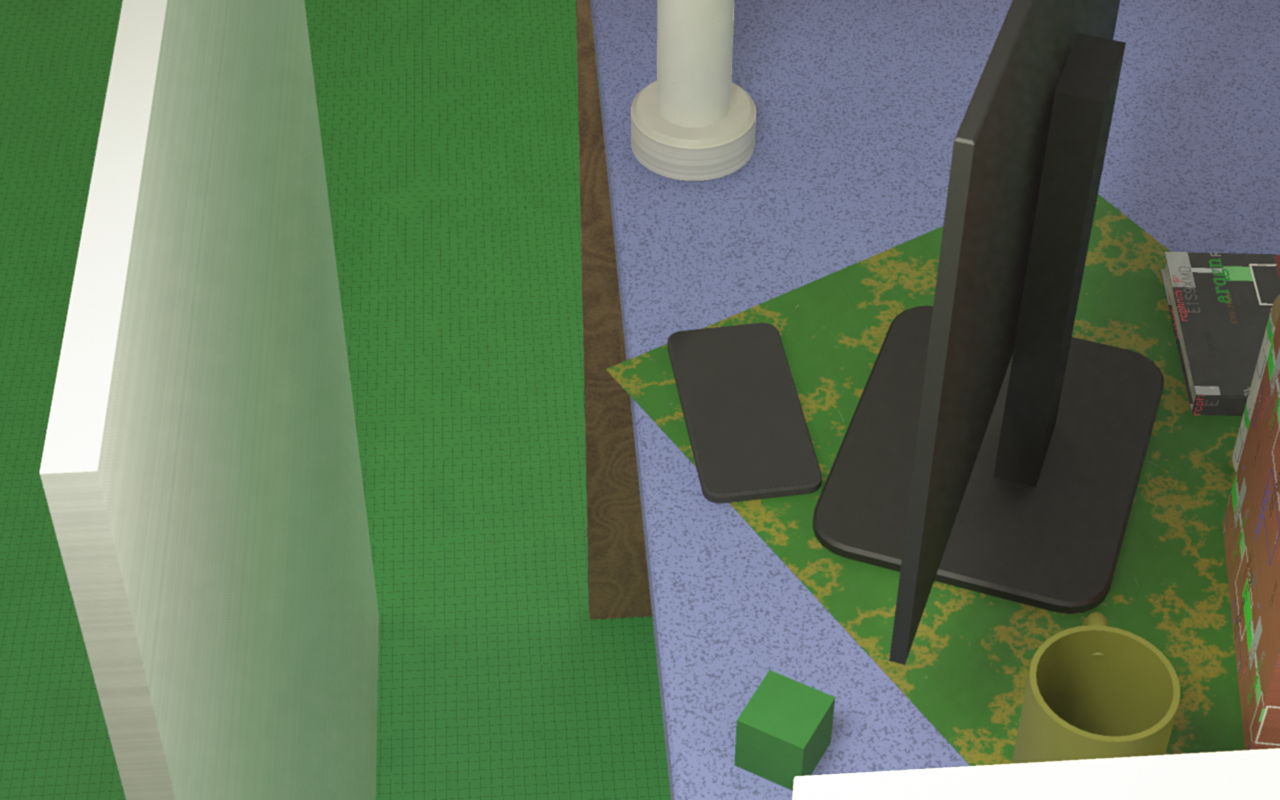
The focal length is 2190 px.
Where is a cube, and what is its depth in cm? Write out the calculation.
Position in the image: (783, 730)
Edge pixels: (763, 777), (804, 684)
Size in pixels = sqrt((804 - 763)^2 + (777 - 684)^2) = 102 px
Physical size ≈ 5.2 cm
Depth = focal length * physical size / size in pixels = 2190 * 5.2 / 102 = 111.6 cm
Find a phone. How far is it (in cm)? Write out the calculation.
Position in the image: (743, 413)
Edge pixels: (686, 426), (798, 399)
Size in pixels = sqrt((798 - 686)^2 + (426 - 399)^2) = 115 px
Physical size ≈ 7.1 cm
Depth = focal length * physical size / size in pixels = 2190 * 7.1 / 115 = 135.2 cm
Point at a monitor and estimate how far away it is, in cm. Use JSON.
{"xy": [984, 314], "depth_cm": 102.4}
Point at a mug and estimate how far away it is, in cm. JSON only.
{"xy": [1096, 697], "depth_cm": 108.9}
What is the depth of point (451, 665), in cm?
214.7
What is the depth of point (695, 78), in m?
1.44
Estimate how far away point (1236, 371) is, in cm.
132.4
